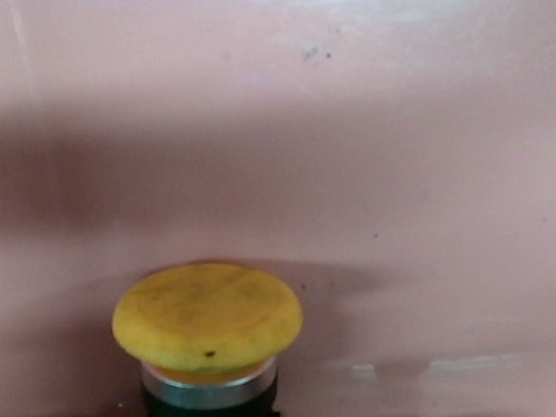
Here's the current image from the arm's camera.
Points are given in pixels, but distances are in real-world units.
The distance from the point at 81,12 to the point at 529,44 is 9.7 centimetres.
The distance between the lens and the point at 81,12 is 12.8 centimetres.
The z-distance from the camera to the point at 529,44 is 12.8 centimetres.
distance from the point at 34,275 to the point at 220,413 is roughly 5.9 centimetres
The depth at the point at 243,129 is 13.3 centimetres.
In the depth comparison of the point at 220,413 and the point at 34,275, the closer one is the point at 220,413.
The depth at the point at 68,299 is 14.3 centimetres.
